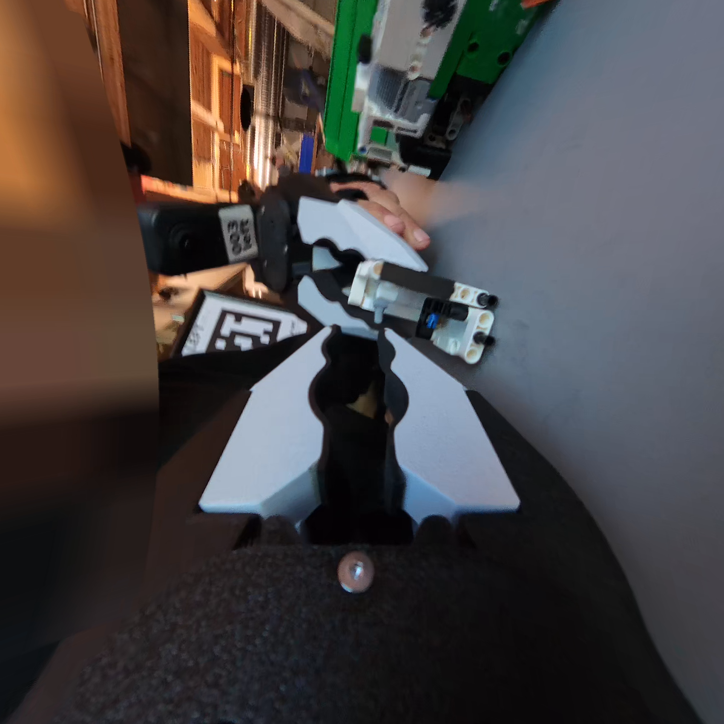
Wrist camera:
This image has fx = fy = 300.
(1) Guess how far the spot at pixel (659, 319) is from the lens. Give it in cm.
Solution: 7.0 cm
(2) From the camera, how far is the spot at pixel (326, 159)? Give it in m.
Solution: 2.469 m
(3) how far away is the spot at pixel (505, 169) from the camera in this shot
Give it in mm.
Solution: 140 mm
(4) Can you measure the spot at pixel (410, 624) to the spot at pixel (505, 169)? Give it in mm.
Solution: 169 mm
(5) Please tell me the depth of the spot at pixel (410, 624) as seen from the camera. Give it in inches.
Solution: 1.7 in
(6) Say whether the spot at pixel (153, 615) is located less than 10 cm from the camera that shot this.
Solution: yes
